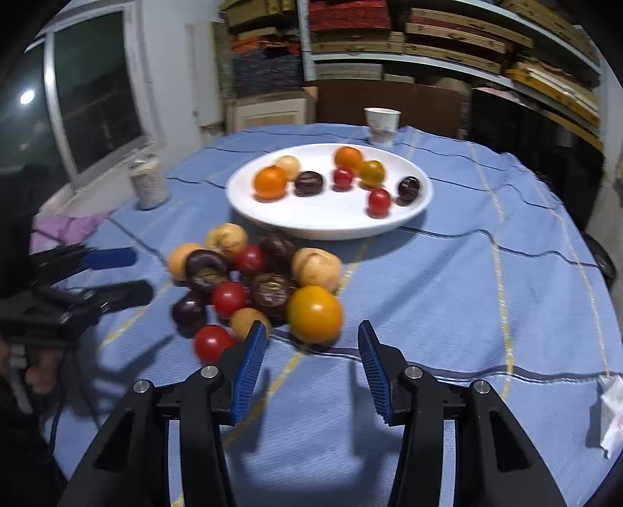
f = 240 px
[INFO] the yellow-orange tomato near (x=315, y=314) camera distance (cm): 14.7
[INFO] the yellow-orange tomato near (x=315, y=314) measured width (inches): 1.5
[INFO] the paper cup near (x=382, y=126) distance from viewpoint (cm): 43.0
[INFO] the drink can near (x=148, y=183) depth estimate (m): 0.321
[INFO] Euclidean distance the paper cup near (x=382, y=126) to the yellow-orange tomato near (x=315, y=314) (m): 0.454
